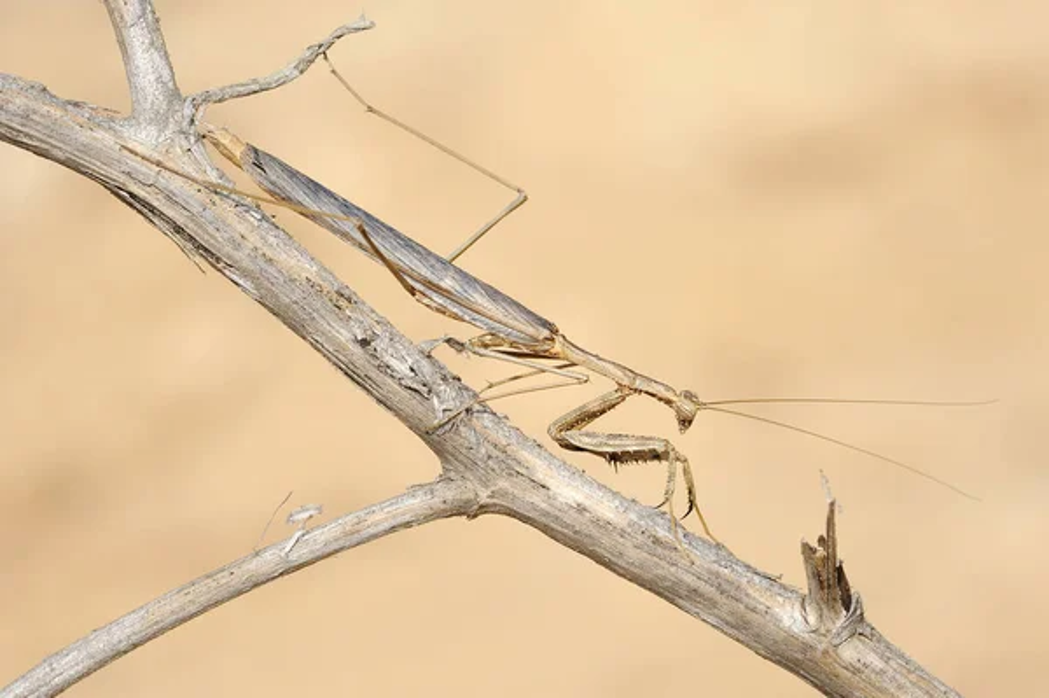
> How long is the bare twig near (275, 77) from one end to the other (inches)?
0.9
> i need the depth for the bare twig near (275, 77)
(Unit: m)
0.178
